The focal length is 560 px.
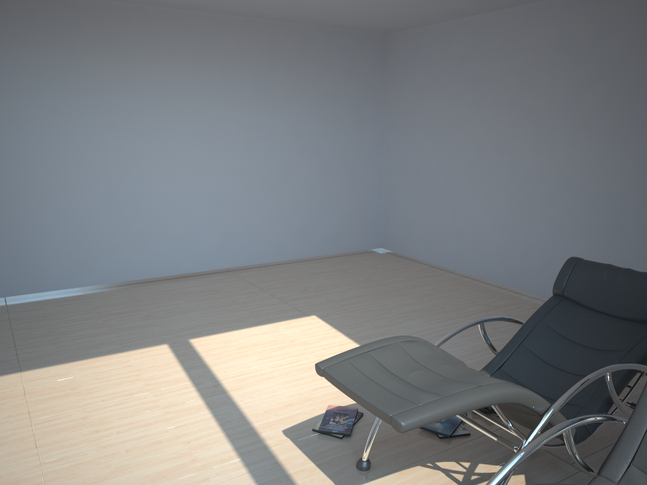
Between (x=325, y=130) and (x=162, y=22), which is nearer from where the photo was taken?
(x=162, y=22)

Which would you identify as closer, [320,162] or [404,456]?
[404,456]

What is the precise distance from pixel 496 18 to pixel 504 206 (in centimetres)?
198

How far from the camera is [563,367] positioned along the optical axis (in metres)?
3.02

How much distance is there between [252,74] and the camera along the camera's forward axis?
6.51m

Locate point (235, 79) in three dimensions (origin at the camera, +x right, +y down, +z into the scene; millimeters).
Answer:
(-1009, -1862, 6413)

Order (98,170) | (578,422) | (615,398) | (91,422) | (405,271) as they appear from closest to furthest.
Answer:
(578,422) < (615,398) < (91,422) < (98,170) < (405,271)

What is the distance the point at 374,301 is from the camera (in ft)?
18.6

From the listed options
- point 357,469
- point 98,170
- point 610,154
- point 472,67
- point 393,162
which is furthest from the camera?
point 393,162

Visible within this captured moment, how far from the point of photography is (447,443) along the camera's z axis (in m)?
3.14

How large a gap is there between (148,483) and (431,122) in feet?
17.6

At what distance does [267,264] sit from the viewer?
23.2 ft

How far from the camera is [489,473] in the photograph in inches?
113

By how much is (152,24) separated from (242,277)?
9.47ft

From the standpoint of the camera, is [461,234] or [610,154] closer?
[610,154]

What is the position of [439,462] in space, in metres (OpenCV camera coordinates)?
(0.61, 1.16, 2.96)

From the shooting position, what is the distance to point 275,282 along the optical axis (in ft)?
20.7

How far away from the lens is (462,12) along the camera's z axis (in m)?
5.96

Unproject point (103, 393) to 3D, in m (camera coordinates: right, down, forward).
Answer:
(-1.45, 0.99, 3.69)

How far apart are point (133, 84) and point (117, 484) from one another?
4300 mm

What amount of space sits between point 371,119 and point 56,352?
4.86 meters

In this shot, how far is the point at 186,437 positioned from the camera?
317cm

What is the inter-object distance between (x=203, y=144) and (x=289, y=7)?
176 centimetres
